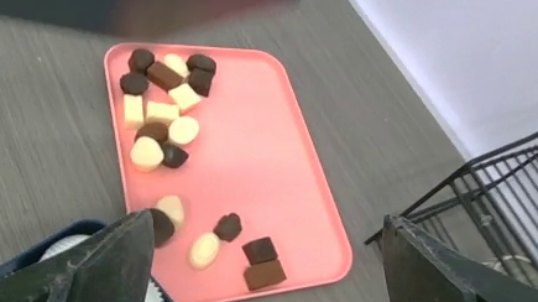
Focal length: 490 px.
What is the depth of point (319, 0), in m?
0.752
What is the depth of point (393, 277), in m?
0.132
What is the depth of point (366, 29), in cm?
75.8
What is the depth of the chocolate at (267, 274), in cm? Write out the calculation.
Actual span ≈ 3.8 cm
Endpoints: (244, 280), (283, 270)
Span in the image = √((283 - 244)² + (280 - 270)²) = 40 px
Distance from the camera = focal length × actual span / span in the image = 490 × 3.8 / 40 = 46.5 cm
